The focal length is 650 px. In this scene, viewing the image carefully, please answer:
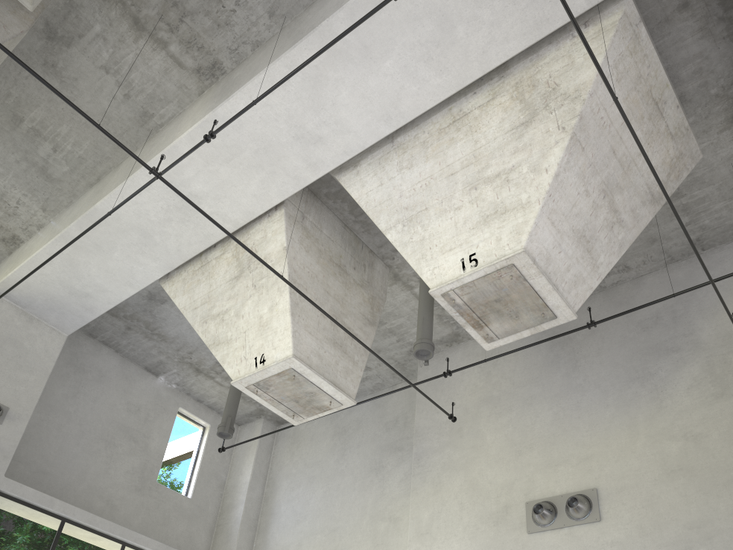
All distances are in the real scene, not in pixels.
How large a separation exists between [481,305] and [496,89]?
2296 mm

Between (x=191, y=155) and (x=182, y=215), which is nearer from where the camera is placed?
(x=191, y=155)

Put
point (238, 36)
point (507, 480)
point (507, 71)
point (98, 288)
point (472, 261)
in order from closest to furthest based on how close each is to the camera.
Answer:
1. point (472, 261)
2. point (507, 71)
3. point (238, 36)
4. point (507, 480)
5. point (98, 288)

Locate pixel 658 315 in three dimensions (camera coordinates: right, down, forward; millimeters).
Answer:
(4203, 588, 9433)

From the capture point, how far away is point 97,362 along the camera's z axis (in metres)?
12.5

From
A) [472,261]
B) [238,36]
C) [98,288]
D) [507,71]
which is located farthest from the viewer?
[98,288]

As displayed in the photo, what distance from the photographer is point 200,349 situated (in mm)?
12558

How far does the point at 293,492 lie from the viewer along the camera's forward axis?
12.8m

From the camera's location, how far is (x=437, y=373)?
11595mm

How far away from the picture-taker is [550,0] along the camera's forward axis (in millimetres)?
6588

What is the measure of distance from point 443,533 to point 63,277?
7.03 m

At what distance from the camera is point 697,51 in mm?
7587

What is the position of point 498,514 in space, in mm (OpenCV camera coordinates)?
(1901, 3420, 9033)

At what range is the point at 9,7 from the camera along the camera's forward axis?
6.77 m

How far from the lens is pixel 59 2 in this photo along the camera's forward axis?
7.87 metres

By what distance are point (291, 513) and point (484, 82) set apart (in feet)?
29.1

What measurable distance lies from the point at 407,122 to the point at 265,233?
245cm

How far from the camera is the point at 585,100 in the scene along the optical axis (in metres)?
6.52

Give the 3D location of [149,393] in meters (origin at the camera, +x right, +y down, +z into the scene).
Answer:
(-4.42, 2.41, 13.10)

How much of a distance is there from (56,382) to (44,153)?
14.3 ft

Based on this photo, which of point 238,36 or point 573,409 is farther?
point 573,409

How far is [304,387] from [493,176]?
3.43 metres

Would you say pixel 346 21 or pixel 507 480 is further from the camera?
pixel 507 480
